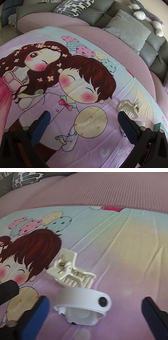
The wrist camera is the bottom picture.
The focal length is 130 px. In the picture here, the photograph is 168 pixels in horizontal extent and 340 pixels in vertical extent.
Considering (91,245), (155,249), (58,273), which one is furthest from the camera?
(91,245)

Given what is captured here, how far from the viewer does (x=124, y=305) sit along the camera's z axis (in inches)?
5.23

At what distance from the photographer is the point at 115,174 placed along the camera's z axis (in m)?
0.47

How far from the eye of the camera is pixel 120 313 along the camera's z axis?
128 millimetres

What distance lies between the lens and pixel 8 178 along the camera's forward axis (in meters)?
1.06

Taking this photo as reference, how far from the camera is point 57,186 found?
1.755ft

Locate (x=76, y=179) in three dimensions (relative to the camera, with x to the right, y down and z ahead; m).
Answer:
(-0.039, -0.353, 0.528)

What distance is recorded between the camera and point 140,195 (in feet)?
1.01

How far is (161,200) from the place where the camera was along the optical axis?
0.913 ft

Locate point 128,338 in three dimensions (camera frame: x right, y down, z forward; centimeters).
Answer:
(4.5, 8.5, 10.8)

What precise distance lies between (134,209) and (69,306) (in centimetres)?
24.6

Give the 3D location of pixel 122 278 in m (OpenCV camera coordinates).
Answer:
(0.047, 0.028, 0.156)

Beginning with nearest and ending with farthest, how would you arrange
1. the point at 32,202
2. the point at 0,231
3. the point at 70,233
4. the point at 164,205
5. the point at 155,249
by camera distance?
the point at 155,249
the point at 70,233
the point at 164,205
the point at 0,231
the point at 32,202

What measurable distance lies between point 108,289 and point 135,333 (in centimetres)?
6.2

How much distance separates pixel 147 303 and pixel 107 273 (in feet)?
0.26

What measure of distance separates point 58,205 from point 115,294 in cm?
33.1

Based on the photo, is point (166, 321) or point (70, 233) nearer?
point (166, 321)

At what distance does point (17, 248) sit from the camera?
0.827 feet

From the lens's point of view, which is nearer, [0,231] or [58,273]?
[58,273]

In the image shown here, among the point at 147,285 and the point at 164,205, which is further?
the point at 164,205

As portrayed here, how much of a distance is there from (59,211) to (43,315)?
281mm

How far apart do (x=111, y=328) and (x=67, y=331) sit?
1.95 inches

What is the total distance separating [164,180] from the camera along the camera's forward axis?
37.3 cm
